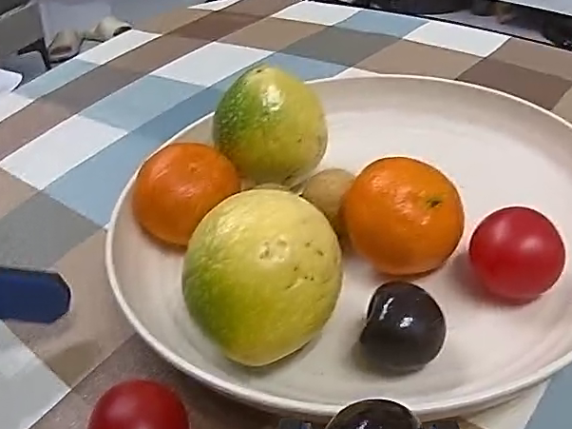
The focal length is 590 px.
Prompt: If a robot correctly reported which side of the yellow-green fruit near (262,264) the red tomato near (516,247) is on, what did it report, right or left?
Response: right

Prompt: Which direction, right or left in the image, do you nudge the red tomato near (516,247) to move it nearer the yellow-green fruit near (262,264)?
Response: left

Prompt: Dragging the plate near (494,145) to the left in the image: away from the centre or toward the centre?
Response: toward the centre

